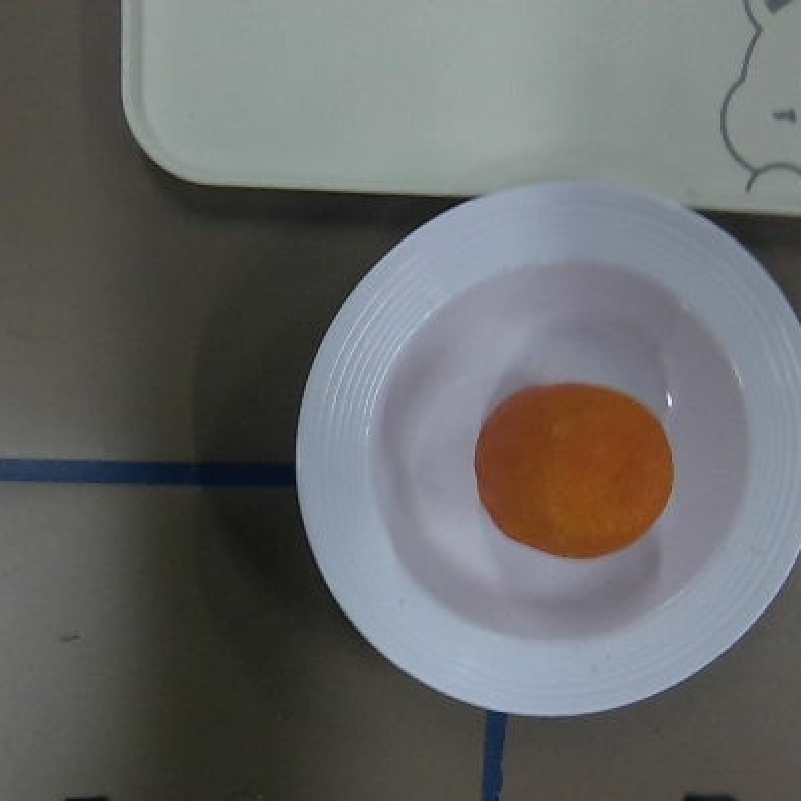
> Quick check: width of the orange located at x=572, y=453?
7.3 centimetres.
